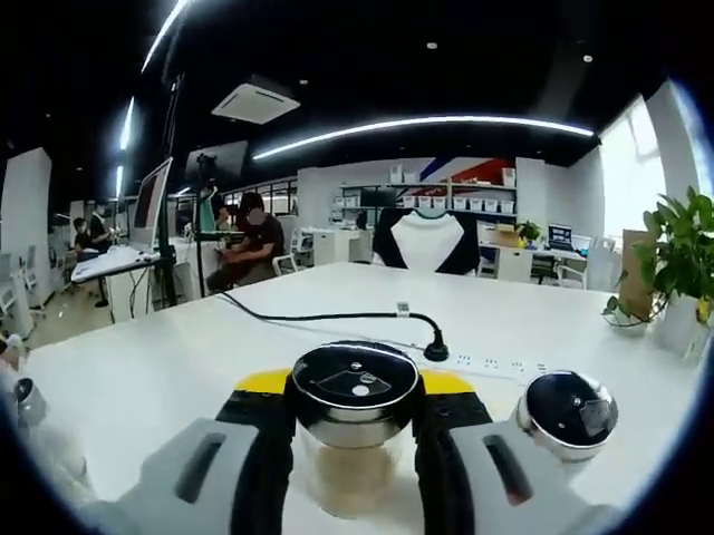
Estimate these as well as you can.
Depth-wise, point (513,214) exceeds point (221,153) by 2.17 m.
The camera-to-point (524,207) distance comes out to 3.54 m.
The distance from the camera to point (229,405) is 0.07 m.
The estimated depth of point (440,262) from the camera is 0.91 m.
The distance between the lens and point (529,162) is 3.36 m.
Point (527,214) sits 3.53 m from the camera.
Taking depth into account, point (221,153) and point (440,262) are 1.73 m apart.
